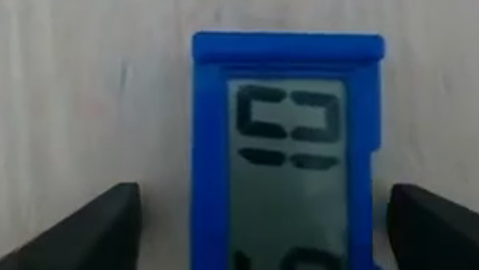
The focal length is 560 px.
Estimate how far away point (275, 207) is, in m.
0.097
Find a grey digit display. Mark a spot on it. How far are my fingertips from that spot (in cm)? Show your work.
Where the fingertips would meet: at (263, 202), depth ~ 11.0 cm
Grey digit display: at (289, 212), depth ~ 9.7 cm
Forward = object depth - fingertip depth = 9.7 - 11.0 = -1.3 cm
Right of the fingertips ~ 0.3 cm
Down from the fingertips ~ 0.0 cm
Straight-line distance = sqrt(forward**2 + right**2 + down**2) = sqrt((-1.3)**2 + 0.3**2 + 0.0**2) = 1.3 cm
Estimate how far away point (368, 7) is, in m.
0.118
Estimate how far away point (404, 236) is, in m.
0.099
